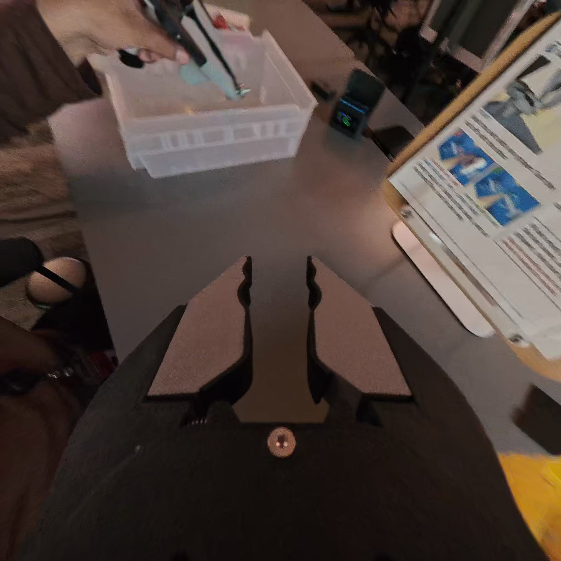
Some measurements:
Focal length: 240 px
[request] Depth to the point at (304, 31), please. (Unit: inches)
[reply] 26.8 inches.
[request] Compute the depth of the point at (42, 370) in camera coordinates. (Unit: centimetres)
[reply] 29.5 centimetres.
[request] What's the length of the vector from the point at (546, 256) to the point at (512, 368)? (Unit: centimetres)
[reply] 19.5 centimetres.
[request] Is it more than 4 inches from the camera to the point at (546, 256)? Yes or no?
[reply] Yes.
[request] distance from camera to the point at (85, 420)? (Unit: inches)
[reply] 2.2 inches.
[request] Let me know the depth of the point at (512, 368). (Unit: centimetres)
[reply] 35.3 centimetres.
